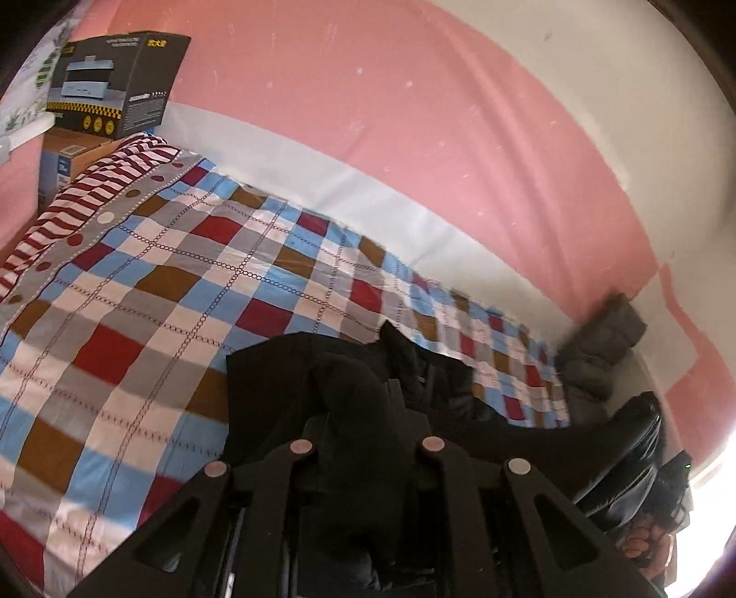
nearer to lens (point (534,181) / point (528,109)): point (528,109)
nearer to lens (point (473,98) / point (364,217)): point (473,98)
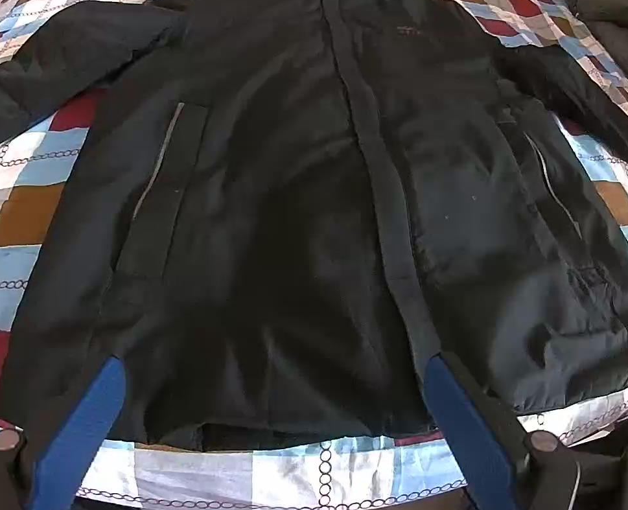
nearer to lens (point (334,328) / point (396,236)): point (334,328)
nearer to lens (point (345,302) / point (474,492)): point (474,492)
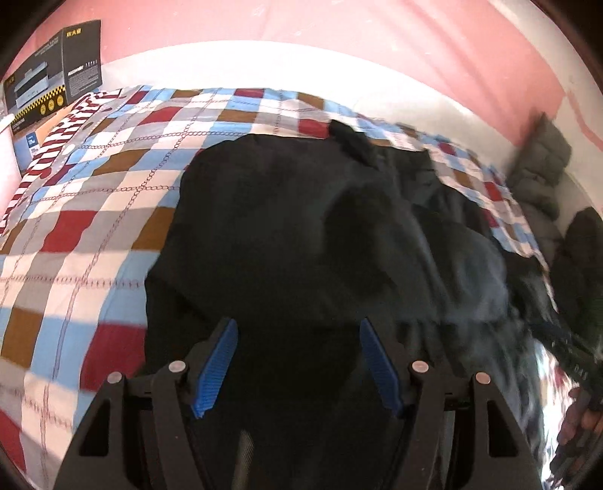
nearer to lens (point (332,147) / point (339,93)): point (332,147)
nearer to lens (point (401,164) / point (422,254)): point (422,254)
